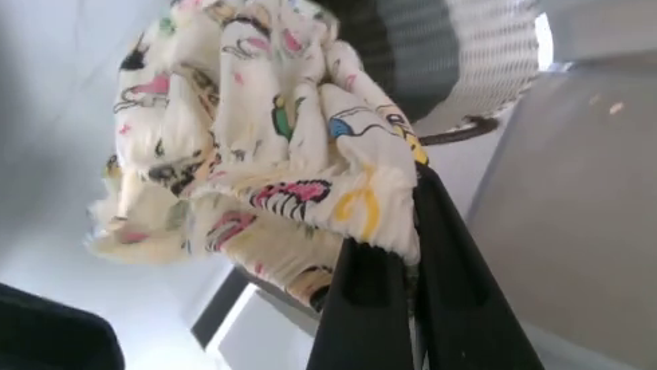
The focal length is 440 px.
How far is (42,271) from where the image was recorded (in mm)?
743

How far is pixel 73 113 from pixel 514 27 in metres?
0.743

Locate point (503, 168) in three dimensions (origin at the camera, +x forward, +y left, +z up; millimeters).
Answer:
(1306, -541, 52)

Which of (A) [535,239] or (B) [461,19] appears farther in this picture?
(A) [535,239]

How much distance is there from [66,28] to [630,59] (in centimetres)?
144.2

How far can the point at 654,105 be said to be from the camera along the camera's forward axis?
111.2 centimetres

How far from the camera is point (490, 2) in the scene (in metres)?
0.681

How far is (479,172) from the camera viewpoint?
1.322 m

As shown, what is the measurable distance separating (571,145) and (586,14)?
0.402m

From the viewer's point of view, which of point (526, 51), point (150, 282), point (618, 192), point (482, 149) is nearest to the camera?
point (526, 51)

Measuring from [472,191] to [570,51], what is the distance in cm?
58.6

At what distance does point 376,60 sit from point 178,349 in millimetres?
713

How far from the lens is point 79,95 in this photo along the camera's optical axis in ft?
2.440

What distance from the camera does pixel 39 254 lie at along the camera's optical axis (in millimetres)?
741

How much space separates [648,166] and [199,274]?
43.37 inches

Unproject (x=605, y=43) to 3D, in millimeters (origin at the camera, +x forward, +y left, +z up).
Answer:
(1271, -856, 439)

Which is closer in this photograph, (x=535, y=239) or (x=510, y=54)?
(x=510, y=54)

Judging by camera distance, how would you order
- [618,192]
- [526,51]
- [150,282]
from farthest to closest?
[618,192], [150,282], [526,51]

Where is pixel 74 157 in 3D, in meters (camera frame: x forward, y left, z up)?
(0.753, 0.426, 0.046)

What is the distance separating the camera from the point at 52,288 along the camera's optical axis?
29.63 inches

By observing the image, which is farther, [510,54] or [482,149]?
[482,149]

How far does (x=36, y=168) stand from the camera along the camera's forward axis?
727mm

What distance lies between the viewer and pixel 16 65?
0.695m
